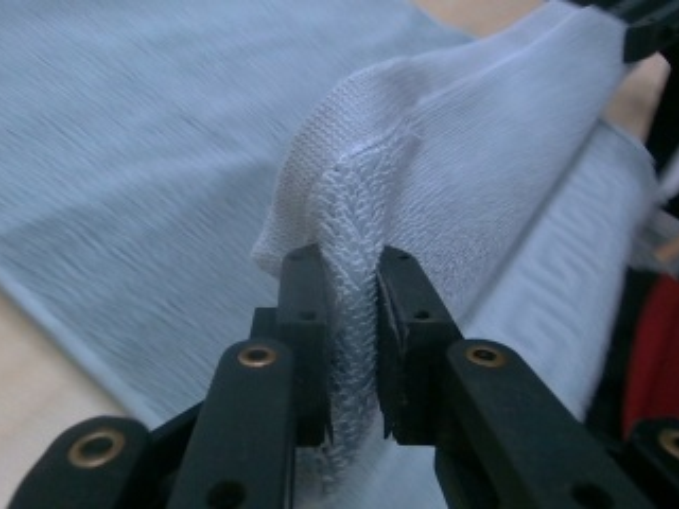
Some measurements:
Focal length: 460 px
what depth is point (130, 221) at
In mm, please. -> approximately 177 millimetres
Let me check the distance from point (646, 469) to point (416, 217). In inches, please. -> approximately 3.8 inches
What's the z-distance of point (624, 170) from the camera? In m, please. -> approximately 0.325 metres
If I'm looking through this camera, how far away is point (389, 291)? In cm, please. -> approximately 8.9 centimetres
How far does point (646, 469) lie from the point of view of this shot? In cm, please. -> approximately 5.6 centimetres
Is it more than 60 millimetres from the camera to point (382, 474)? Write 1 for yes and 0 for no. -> 1
